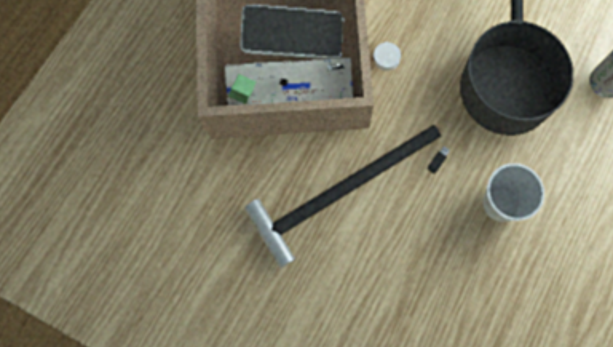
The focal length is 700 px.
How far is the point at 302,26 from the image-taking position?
1.089 m

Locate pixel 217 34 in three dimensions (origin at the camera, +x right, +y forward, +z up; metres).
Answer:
(-0.149, 1.197, 0.238)

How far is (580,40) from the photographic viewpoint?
1.176 metres

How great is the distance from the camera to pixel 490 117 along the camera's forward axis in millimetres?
1087

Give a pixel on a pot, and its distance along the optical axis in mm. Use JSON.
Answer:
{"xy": [516, 64], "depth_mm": 1166}

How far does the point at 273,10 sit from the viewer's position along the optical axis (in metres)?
1.088

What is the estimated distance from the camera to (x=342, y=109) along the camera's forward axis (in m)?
1.047

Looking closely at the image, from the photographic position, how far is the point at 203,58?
1.062 m

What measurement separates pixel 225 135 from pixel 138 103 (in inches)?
6.30

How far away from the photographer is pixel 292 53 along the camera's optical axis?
108.3cm

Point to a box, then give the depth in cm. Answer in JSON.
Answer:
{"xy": [299, 79], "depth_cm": 109.2}

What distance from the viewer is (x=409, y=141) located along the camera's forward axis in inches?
44.16

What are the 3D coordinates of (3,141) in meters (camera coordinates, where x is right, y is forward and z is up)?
(-0.480, 1.169, 0.054)
